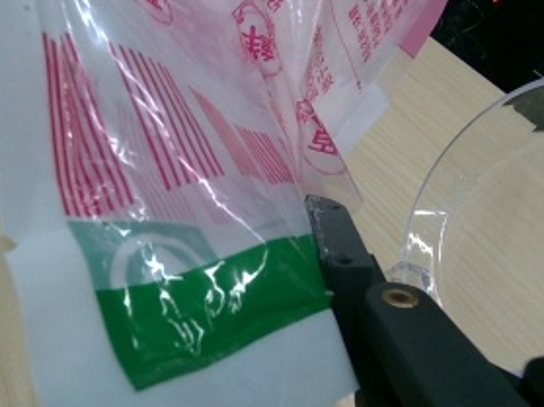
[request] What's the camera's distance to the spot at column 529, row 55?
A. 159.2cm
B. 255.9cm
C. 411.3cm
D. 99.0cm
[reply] A
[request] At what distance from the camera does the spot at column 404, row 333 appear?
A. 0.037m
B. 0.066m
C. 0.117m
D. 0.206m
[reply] B
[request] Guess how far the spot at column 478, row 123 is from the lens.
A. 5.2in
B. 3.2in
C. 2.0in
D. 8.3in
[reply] A
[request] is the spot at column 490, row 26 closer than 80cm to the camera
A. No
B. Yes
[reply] A
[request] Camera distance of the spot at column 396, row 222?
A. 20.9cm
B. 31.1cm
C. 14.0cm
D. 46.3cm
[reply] B
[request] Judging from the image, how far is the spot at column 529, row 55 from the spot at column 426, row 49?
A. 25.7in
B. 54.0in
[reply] B
